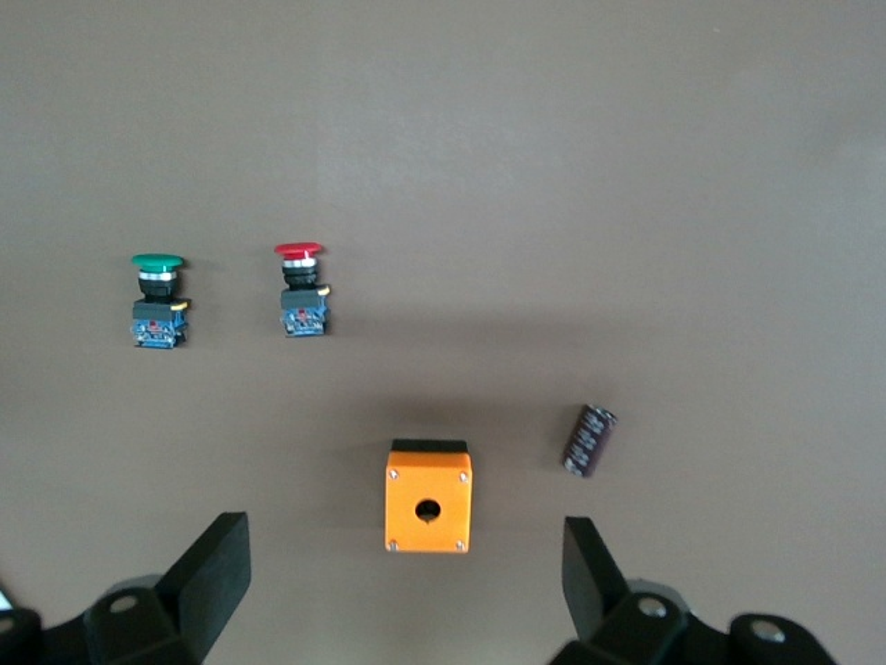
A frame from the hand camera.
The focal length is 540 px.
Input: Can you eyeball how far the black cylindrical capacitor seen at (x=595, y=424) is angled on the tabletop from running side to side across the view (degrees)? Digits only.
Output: 67
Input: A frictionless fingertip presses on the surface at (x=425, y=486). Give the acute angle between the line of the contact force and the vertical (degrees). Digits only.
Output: 4
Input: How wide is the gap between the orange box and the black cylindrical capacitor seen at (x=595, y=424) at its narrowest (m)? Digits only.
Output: 0.091
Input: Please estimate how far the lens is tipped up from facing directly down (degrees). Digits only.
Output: 12
